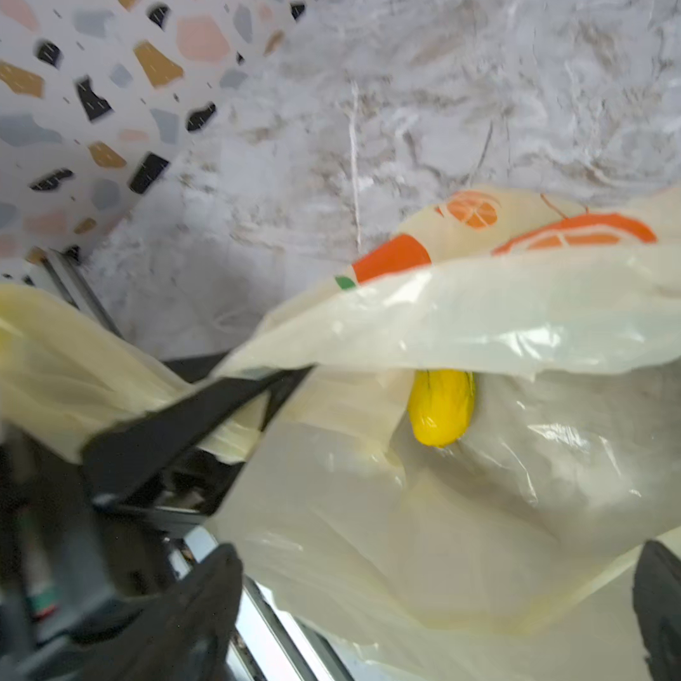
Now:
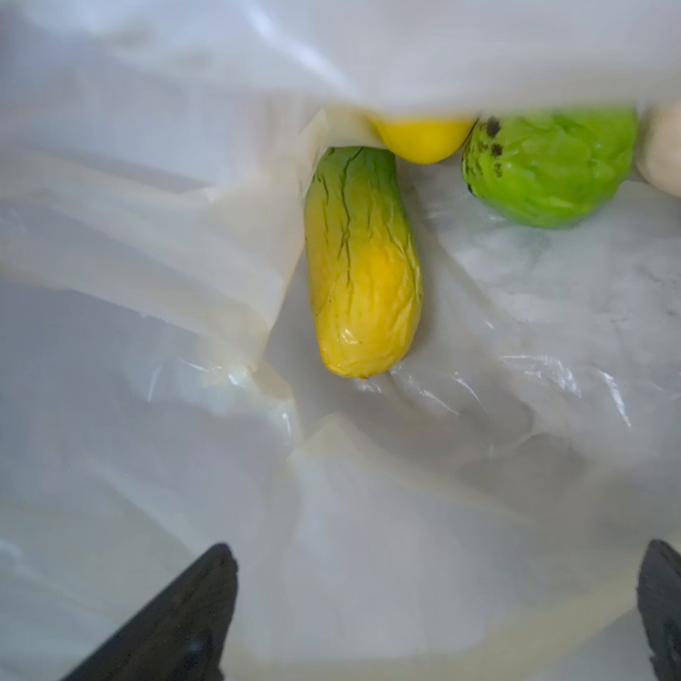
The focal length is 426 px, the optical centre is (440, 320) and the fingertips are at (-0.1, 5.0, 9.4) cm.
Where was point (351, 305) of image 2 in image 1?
[432, 403]
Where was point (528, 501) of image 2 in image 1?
[549, 523]
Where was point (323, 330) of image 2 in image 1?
[417, 419]
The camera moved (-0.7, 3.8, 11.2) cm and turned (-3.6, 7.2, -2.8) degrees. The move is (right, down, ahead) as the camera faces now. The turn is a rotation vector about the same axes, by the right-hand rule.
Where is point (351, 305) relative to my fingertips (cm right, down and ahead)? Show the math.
Match in image 1: (432, 403)
Lens distortion: small, but non-square pixels can throw off triangulation
Depth by eye ~ 17.1 cm
Right of the camera = (x - centre x) * depth / focal length = (351 - 440) * 17.1 / 426 = -3.6 cm
Down from the camera = (y - centre y) * depth / focal length = (305 - 320) * 17.1 / 426 = -0.6 cm
Offset = (right, down, depth) - fingertips = (-3.6, -0.6, 17.1) - (-0.1, 5.0, 9.4) = (-3.5, -5.6, 7.7) cm
Between the fingers? no
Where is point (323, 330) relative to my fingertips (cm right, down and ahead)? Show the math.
Match in image 1: (417, 419)
Lens distortion: small, but non-square pixels can throw off triangulation
Depth by eye ~ 17.7 cm
Right of the camera = (x - centre x) * depth / focal length = (323 - 440) * 17.7 / 426 = -4.9 cm
Down from the camera = (y - centre y) * depth / focal length = (330 - 320) * 17.7 / 426 = 0.4 cm
Offset = (right, down, depth) - fingertips = (-4.9, 0.4, 17.7) - (-0.1, 5.0, 9.4) = (-4.8, -4.6, 8.3) cm
Between the fingers? no
